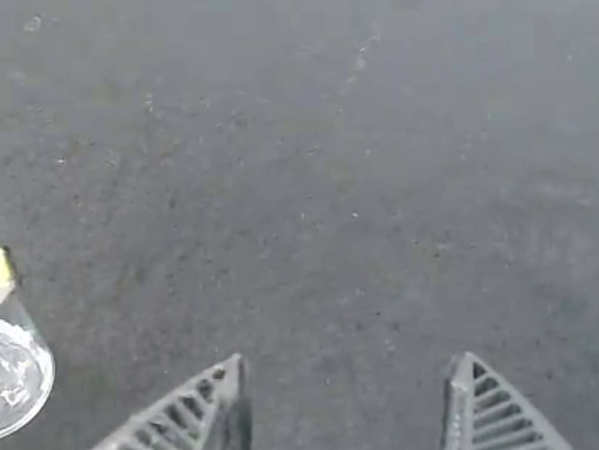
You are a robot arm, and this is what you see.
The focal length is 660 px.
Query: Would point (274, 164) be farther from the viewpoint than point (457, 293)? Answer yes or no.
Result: Yes.
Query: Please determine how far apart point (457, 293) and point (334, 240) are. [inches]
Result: 1.9
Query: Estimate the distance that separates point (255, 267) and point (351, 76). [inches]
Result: 4.1
